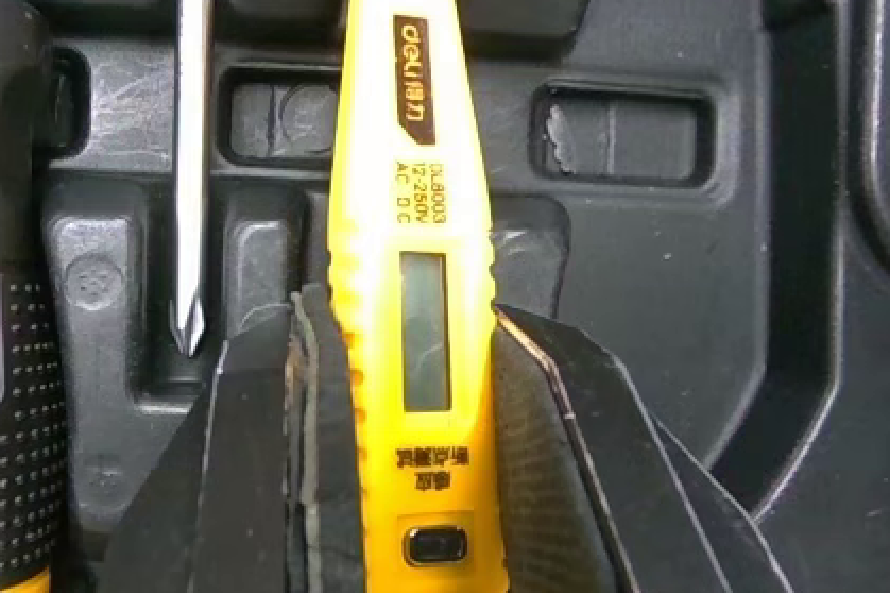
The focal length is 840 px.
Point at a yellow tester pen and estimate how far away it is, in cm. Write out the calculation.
Location: (408, 151)
Edge pixels: (330, 289), (493, 282)
Size in pixels = √((493 - 330)² + (289 - 282)²) = 163 px
Real size ≈ 1.8 cm
Depth = focal length · real size / size in pixels = 840 · 1.8 / 163 = 9.3 cm
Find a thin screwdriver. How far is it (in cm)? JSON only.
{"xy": [192, 66], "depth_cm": 10.7}
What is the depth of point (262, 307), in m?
0.11
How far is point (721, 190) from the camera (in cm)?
12.2
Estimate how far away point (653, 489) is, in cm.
6.4
